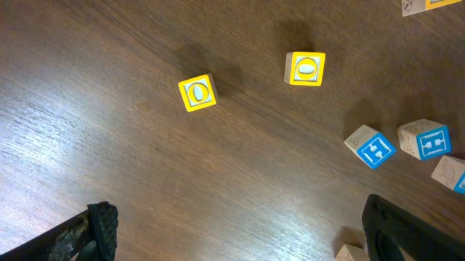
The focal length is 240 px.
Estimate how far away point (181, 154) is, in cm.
28.2
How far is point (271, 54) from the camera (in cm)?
24.7
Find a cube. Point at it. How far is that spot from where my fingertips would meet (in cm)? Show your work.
Where the fingertips would meet: at (230, 214), depth ≈ 9.5 cm
Cube: at (368, 144), depth ≈ 23.9 cm
Ahead = object depth - fingertip depth = 23.9 - 9.5 = 14.4 cm
Right of the fingertips ≈ 13.9 cm
Down from the fingertips ≈ -2.0 cm
Straight-line distance = √(ahead² + right² + down²) = √(14.4² + 13.9² + (-2.0)²) = 20.1 cm
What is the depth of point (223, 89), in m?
0.259
